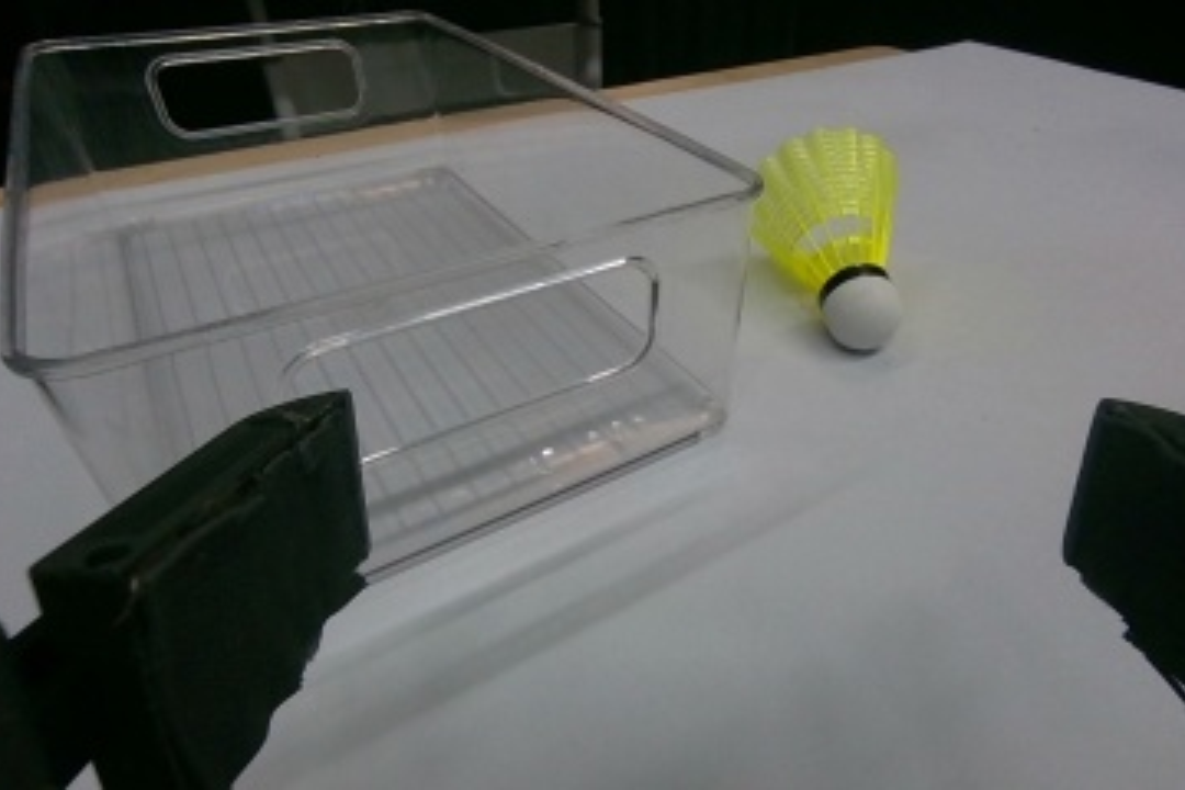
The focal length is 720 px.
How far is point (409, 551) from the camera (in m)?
0.180
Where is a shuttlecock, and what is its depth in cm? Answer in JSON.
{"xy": [821, 218], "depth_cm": 26.8}
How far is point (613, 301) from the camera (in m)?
0.278
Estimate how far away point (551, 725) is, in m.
0.149
